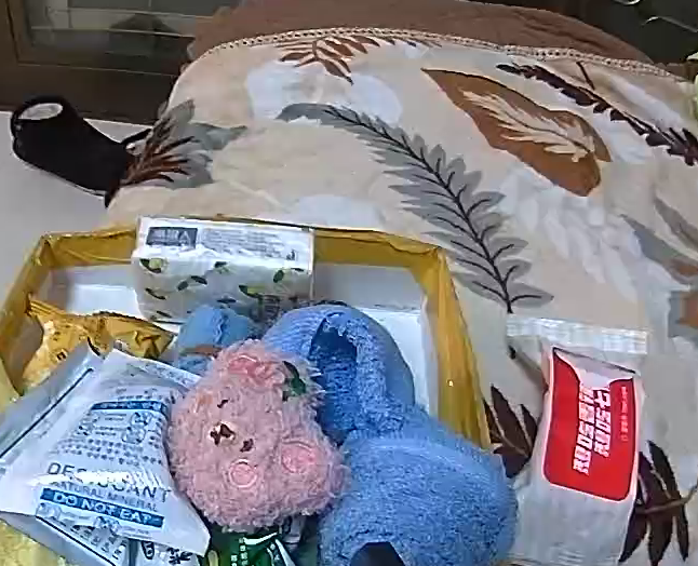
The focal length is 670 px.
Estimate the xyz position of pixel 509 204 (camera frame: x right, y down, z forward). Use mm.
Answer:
(102, -50, 407)

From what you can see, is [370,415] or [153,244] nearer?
[370,415]

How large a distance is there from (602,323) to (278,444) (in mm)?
233

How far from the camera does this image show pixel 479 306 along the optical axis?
1.117 ft

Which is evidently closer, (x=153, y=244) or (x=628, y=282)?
(x=153, y=244)

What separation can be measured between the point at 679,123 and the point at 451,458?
1.699 feet

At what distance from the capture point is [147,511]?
0.17 meters

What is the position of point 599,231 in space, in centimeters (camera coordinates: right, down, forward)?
(16.3, -3.6, 40.8)

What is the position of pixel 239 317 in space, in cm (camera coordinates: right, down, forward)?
(-4.3, 1.3, 26.0)

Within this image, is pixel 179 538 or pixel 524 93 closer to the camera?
pixel 179 538

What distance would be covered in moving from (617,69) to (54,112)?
84.8cm

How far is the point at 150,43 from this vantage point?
1148 mm

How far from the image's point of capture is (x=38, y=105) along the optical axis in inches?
40.16

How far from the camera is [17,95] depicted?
4.017ft

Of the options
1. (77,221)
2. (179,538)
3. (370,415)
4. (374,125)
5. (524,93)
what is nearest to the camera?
(179,538)

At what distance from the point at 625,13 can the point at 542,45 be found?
0.53m

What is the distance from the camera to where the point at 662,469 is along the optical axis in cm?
28.7

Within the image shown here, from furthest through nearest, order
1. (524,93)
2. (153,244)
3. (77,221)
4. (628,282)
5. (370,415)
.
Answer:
(77,221) > (524,93) > (628,282) > (153,244) > (370,415)

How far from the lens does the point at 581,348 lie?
0.30m

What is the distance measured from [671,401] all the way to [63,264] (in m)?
0.31

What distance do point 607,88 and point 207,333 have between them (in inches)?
19.45

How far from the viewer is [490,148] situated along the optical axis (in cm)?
44.8

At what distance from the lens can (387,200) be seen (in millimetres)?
386
